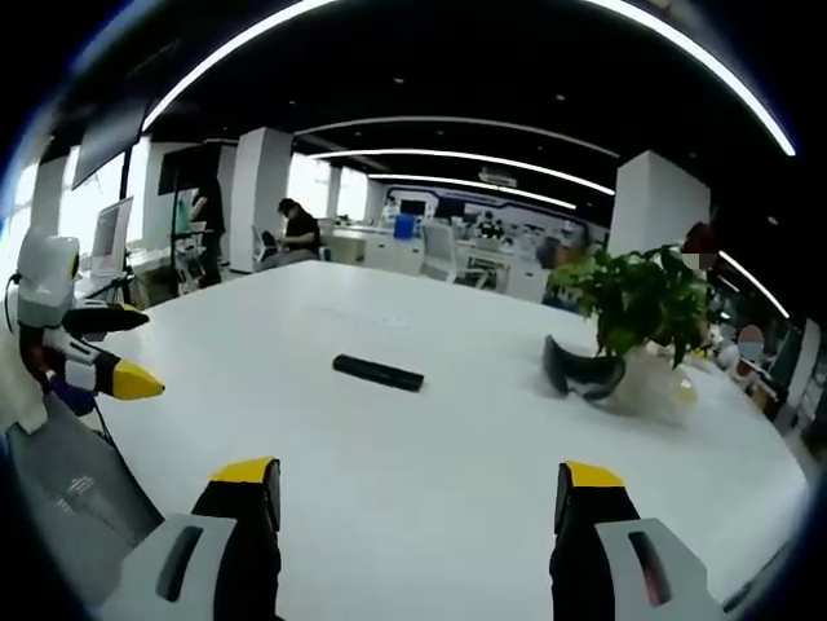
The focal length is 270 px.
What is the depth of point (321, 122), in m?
3.045
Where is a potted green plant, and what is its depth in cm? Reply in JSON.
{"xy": [644, 296], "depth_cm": 34.2}
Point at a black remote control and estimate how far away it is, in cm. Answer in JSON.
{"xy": [363, 369], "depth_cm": 42.6}
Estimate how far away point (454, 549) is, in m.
0.183
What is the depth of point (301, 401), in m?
0.344
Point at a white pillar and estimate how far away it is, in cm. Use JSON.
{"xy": [265, 149], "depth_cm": 285.7}
